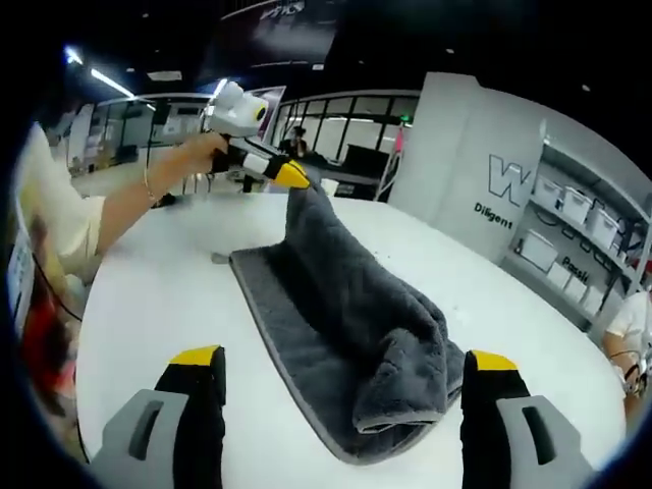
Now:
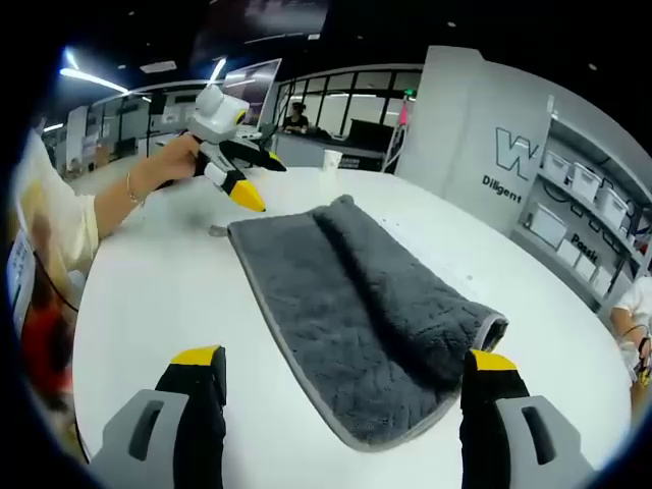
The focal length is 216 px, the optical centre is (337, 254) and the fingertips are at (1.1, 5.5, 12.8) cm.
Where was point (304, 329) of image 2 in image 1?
[302, 357]
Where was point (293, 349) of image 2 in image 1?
[292, 375]
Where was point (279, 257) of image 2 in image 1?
[278, 287]
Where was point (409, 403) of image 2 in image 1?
[394, 422]
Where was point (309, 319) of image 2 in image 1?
[306, 347]
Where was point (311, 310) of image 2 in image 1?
[308, 339]
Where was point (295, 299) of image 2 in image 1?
[294, 328]
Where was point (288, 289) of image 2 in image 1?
[287, 319]
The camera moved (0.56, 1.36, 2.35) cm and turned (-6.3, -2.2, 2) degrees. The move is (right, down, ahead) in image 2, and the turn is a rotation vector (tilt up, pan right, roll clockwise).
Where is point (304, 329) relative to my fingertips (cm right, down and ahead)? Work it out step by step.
Match in image 1: (302, 357)
Lens distortion: too large to triangulate
Estimated depth ≈ 18.9 cm
Right of the camera ≈ -3.0 cm
Down from the camera ≈ 7.0 cm
Offset = (right, down, depth) - fingertips = (-3.0, 7.0, 18.9) - (1.1, 5.5, 12.8) = (-4.1, 1.5, 6.1) cm
If I closed now, would that point be between the fingertips? no
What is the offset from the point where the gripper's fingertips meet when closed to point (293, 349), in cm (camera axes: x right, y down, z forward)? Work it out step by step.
Match in image 1: (292, 375)
Lens distortion: too large to triangulate
Estimated depth ≈ 17.5 cm
Right of the camera ≈ -3.9 cm
Down from the camera ≈ 8.4 cm
Offset = (right, down, depth) - fingertips = (-3.9, 8.4, 17.5) - (1.1, 5.5, 12.8) = (-5.0, 2.9, 4.7) cm
If I closed now, would that point be between the fingertips? no
